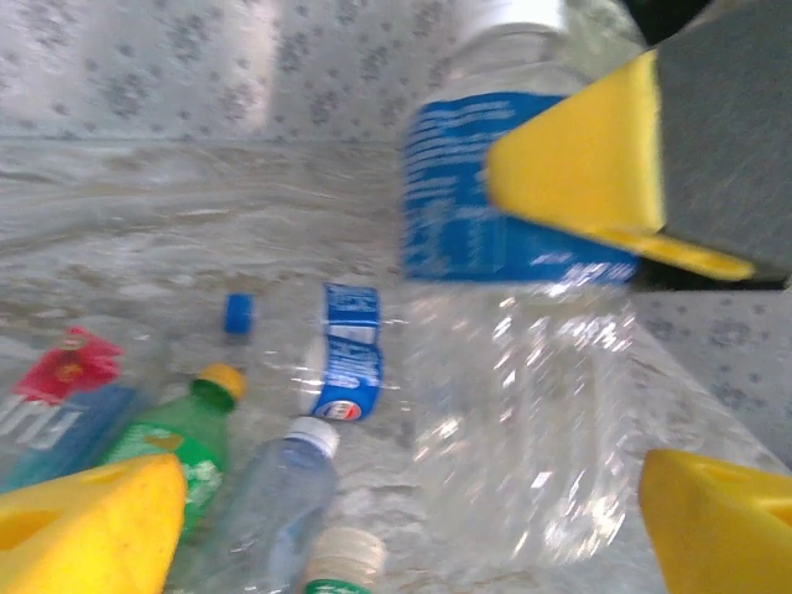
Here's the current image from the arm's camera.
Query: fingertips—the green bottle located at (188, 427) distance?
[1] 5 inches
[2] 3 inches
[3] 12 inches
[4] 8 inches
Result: 4
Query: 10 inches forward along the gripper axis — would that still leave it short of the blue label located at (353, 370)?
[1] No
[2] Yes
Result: 1
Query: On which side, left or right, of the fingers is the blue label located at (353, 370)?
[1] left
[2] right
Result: 1
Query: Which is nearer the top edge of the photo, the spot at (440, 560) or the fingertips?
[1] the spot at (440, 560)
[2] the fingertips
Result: 2
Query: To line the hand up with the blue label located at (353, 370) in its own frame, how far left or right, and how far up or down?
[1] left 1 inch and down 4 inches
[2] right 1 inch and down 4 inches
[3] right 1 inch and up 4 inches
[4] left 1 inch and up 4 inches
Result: 1
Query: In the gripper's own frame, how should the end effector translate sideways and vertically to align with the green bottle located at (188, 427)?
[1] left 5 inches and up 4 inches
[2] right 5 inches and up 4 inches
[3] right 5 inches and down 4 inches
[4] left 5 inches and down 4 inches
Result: 4
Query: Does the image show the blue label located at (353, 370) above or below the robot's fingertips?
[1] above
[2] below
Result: 1
